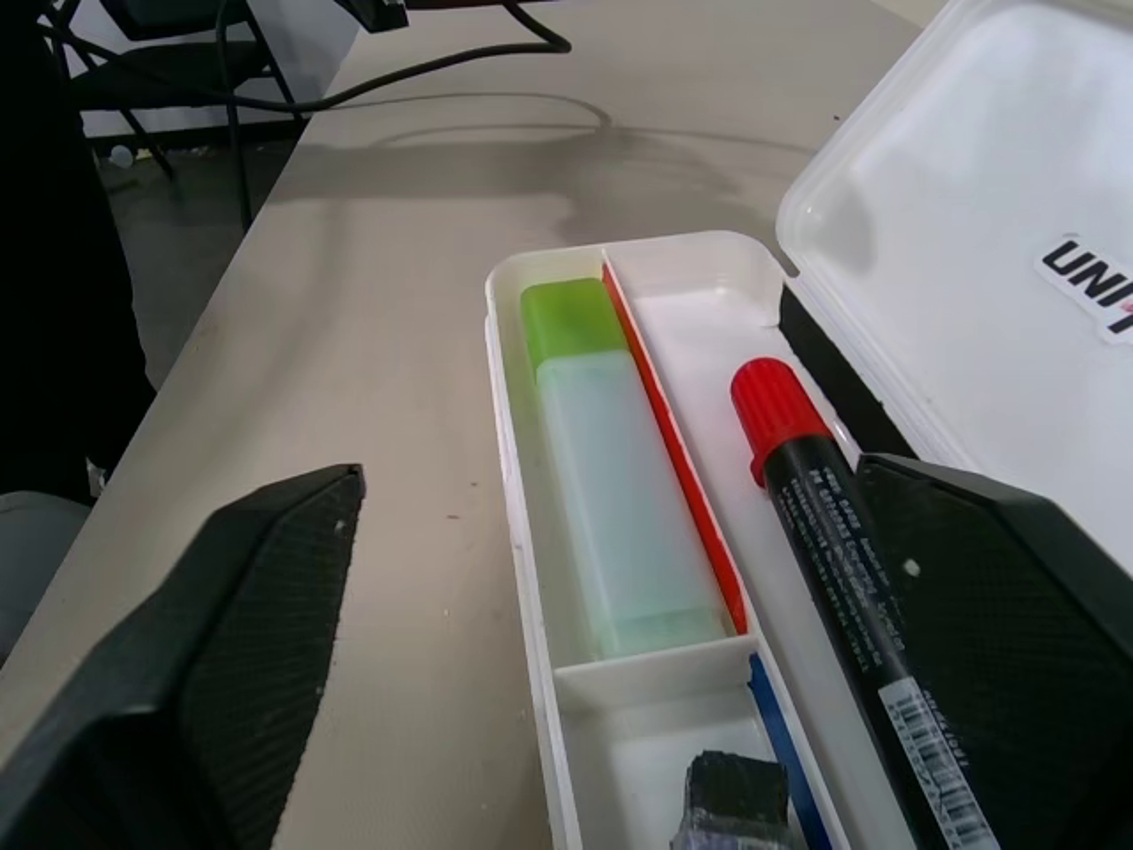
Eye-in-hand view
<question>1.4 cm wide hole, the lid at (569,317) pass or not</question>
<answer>no</answer>
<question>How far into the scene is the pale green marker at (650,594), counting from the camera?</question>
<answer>roughly 14.7 cm</answer>
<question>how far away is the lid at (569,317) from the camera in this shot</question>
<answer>roughly 20.4 cm</answer>
